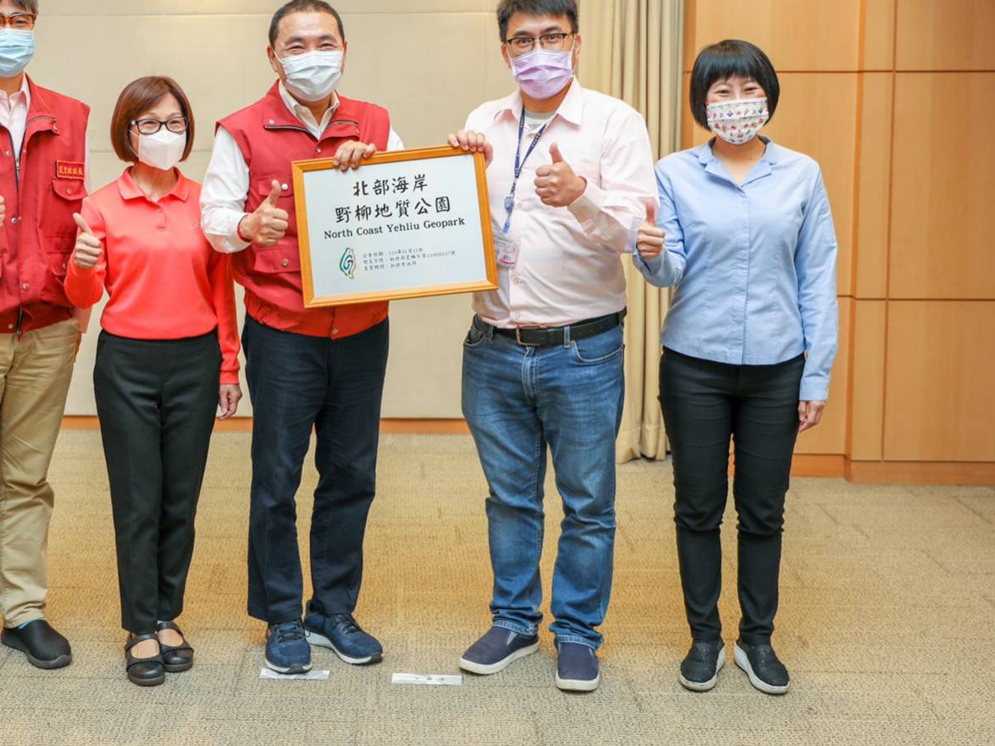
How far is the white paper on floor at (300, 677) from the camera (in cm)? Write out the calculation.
Endpoints: (259, 674), (330, 675)
Real size: about 18.5 cm
Apparent size = sqrt((330 - 259)^2 + (675 - 674)^2) = 71 px
Focal length: about 1240 px
Distance from the camera = focal length * real size / apparent size = 1240 * 18.5 / 71 = 323.1 cm
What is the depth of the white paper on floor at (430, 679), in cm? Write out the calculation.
Endpoints: (391, 678), (462, 680)
Real size: about 18.4 cm
Apparent size = sqrt((462 - 391)^2 + (680 - 678)^2) = 71 px
Distance from the camera = focal length * real size / apparent size = 1240 * 18.4 / 71 = 321.4 cm
